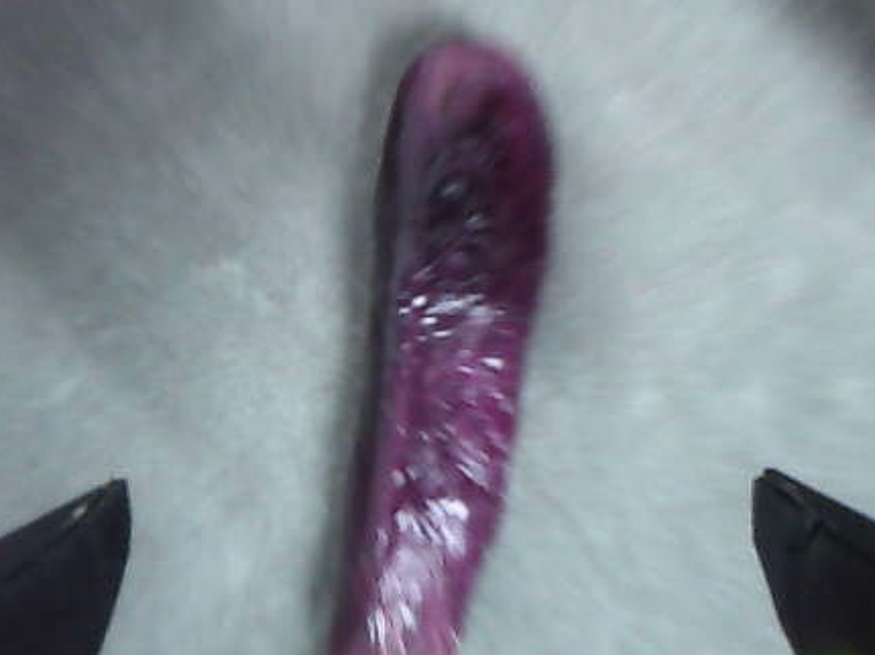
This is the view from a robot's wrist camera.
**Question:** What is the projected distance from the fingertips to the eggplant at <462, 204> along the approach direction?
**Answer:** 85 millimetres.

